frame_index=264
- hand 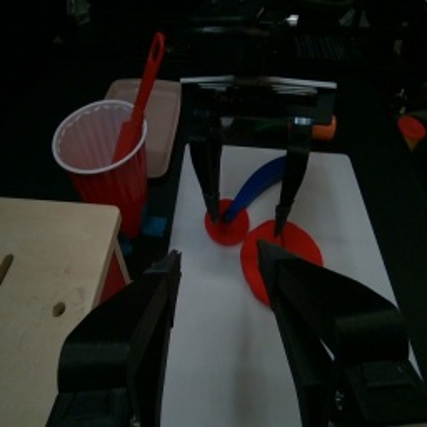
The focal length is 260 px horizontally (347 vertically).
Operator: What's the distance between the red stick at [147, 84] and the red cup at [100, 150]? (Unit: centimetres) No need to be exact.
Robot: 10 cm.
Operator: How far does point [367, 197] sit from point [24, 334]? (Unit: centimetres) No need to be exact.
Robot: 43 cm.
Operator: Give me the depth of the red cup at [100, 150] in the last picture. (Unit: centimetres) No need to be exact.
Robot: 33 cm.
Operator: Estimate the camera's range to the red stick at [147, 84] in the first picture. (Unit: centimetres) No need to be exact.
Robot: 28 cm.
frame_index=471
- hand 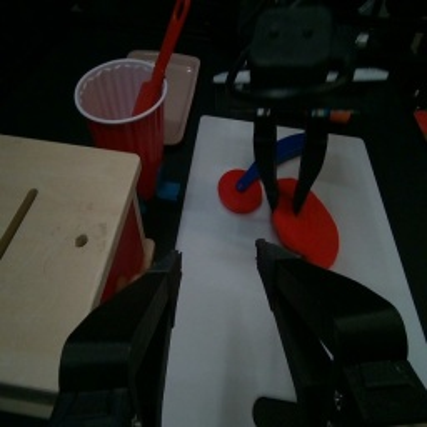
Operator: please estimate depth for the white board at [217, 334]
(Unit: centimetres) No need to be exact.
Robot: 27 cm.
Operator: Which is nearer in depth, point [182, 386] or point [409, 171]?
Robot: Point [182, 386].
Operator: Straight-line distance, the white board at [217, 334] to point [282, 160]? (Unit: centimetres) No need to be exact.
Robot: 22 cm.
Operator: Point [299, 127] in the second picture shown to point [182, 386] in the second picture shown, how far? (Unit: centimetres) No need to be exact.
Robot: 35 cm.
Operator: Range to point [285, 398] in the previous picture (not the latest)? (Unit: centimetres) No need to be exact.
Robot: 26 cm.
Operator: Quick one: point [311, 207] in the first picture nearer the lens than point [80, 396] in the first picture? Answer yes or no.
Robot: No.
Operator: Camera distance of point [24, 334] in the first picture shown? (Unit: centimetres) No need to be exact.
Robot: 17 cm.
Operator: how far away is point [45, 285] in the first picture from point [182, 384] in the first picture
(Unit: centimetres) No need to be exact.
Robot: 15 cm.
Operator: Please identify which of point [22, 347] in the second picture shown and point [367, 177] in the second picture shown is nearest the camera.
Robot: Point [22, 347] in the second picture shown.
